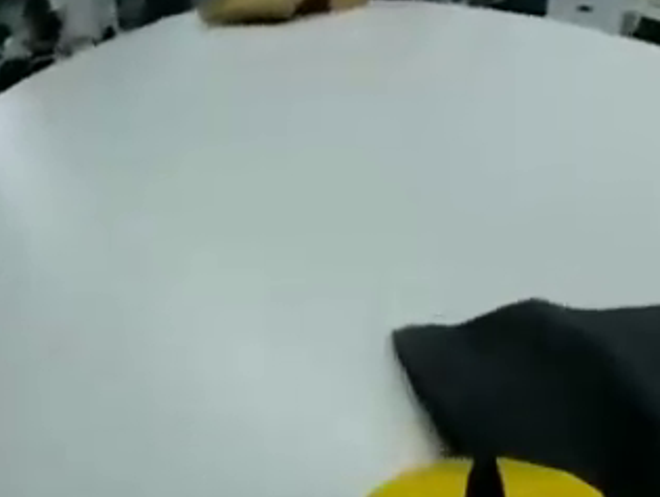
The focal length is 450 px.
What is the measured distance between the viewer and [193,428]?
0.159 m

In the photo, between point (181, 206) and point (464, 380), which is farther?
point (181, 206)

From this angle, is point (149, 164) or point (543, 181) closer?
point (543, 181)

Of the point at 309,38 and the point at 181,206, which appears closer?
the point at 181,206

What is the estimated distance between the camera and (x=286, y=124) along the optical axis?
16.15 inches

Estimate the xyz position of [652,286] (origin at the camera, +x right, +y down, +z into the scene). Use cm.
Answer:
(16.6, 1.9, 18.7)

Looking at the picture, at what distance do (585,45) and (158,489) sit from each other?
2.939ft

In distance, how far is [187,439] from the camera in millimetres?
156

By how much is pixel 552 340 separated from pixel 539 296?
46mm

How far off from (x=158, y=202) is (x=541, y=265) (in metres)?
0.263

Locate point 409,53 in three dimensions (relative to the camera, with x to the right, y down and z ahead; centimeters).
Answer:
(9.9, -28.4, 59.9)

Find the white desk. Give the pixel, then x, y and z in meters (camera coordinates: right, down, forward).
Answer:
(214, 200), at (-0.082, -0.033, 0.303)

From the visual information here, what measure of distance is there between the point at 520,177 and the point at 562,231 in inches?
2.80

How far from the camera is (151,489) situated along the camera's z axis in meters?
0.139

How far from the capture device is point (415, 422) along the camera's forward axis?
0.150 metres

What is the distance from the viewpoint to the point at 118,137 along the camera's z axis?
0.457 m

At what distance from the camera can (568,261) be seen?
213mm

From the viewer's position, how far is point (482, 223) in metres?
0.249
